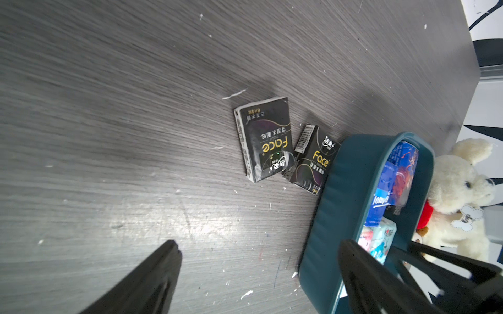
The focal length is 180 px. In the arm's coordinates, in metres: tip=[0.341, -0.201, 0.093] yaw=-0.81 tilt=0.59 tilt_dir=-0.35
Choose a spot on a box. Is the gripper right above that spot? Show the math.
Box: at (346, 190)
Going straight down, the gripper lands at: (211, 194)
Offset right in the image ≈ 0.141 m
Offset up in the image ≈ -0.014 m (as if seen from straight overhead; perspective puts the point's pixel above the landing spot)
Image right, in the arm's axes = (cos(yaw), sin(yaw)) = (cos(-0.81), sin(-0.81)) = (0.689, -0.724)
Image up, in the arm's axes = (-sin(yaw), cos(yaw)) = (0.724, 0.689)
Move = offset right × image right + offset up × image up = 0.141 × (0.689, -0.724) + (-0.014) × (0.724, 0.689) = (0.087, -0.112) m
Target = tip + move = (0.341, -0.201) + (0.087, -0.112) = (0.428, -0.313) m
Length of the move = √(0.087² + (-0.112)²) = 0.142 m
Lined up (within 0.02 m)? 0.142 ≥ 0.02, so no
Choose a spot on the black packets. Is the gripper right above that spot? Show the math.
Black packets: at (265, 139)
Going straight down, the gripper lands at: (211, 194)
Offset right in the image ≈ 0.042 m
Offset up in the image ≈ 0.047 m
Image right, in the arm's axes = (cos(yaw), sin(yaw)) = (cos(-0.81), sin(-0.81)) = (0.689, -0.724)
Image up, in the arm's axes = (-sin(yaw), cos(yaw)) = (0.724, 0.689)
Move = offset right × image right + offset up × image up = 0.042 × (0.689, -0.724) + 0.047 × (0.724, 0.689) = (0.063, 0.002) m
Target = tip + move = (0.341, -0.201) + (0.063, 0.002) = (0.404, -0.199) m
Length of the move = √(0.063² + 0.002²) = 0.063 m
Lined up (within 0.02 m)? 0.063 ≥ 0.02, so no
